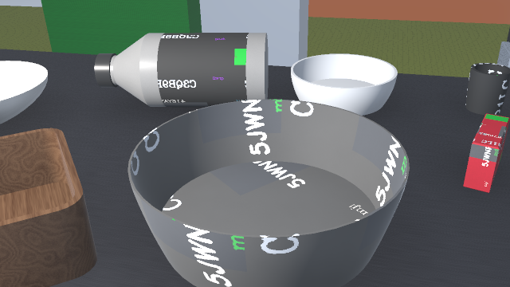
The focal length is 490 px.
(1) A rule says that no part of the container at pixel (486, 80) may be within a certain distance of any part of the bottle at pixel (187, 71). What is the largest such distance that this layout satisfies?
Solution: ~17.2 cm.
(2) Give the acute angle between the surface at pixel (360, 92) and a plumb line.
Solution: ~6 degrees.
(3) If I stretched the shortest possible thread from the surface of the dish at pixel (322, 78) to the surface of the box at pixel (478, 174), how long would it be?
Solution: ~8.8 cm.
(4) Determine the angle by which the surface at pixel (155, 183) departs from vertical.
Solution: ~15 degrees.
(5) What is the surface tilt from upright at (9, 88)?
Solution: ~54 degrees.
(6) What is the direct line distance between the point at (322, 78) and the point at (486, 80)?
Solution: ~14.7 cm.
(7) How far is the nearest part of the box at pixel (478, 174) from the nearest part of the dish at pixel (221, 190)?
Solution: ~6.0 cm.
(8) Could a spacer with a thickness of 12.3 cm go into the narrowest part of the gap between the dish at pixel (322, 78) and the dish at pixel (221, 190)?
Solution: No.
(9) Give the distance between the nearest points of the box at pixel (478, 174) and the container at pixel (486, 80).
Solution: ~7.3 cm.
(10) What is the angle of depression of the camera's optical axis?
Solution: ~27 degrees.
